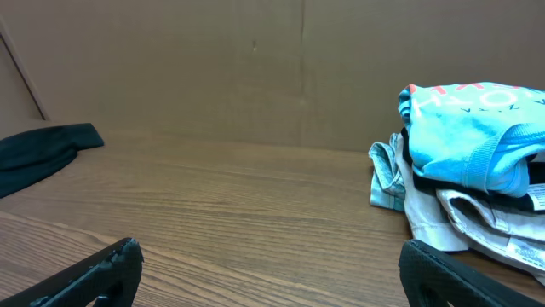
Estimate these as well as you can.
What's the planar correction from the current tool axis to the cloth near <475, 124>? Shift 22.7 cm right and 2.7 cm down.
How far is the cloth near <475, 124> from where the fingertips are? The cloth near <475, 124> is 31.7 cm away.
